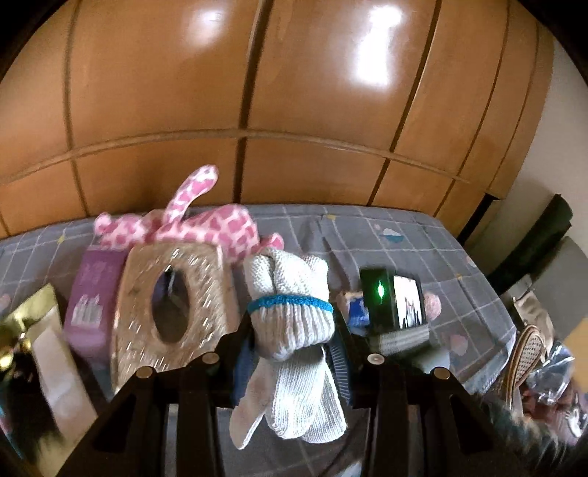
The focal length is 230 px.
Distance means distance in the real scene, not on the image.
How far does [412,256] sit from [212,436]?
0.541 metres

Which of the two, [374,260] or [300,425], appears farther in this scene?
[374,260]

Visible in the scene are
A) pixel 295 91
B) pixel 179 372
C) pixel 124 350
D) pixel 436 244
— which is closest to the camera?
pixel 179 372

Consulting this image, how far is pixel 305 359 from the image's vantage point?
0.108 m

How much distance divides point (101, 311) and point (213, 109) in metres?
0.370

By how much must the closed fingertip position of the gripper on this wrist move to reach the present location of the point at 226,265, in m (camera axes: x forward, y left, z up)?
(0.103, 0.070, 0.025)

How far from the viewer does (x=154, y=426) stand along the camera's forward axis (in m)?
0.044

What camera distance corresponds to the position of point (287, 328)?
96 mm

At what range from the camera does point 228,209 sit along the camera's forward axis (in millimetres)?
274

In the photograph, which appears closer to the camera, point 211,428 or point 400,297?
point 211,428

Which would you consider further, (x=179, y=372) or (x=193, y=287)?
(x=193, y=287)

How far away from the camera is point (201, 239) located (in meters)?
0.241

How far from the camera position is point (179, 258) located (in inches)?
8.27

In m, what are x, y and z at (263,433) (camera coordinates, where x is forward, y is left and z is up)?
(0.190, 0.031, -0.196)

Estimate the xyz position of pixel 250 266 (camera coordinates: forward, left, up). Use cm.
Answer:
(11.6, 2.1, -0.6)

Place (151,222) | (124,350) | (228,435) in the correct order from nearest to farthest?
(124,350)
(228,435)
(151,222)

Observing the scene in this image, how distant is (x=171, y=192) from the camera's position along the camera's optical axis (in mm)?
423

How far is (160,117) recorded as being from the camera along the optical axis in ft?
0.994

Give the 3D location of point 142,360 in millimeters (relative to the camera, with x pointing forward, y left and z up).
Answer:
(132, 115, -81)

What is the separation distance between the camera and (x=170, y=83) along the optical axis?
0.264 metres

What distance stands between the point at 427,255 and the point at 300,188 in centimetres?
36.4

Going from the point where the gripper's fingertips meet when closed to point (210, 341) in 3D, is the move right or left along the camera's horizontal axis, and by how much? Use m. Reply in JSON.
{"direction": "left", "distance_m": 0.064}

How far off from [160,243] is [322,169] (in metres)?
0.402

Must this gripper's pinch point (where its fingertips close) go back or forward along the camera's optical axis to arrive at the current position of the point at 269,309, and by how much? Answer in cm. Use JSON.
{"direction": "back", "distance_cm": 3.0}

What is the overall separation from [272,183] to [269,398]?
0.458m

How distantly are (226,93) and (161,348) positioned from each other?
1.330 ft

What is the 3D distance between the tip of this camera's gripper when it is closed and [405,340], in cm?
9.8
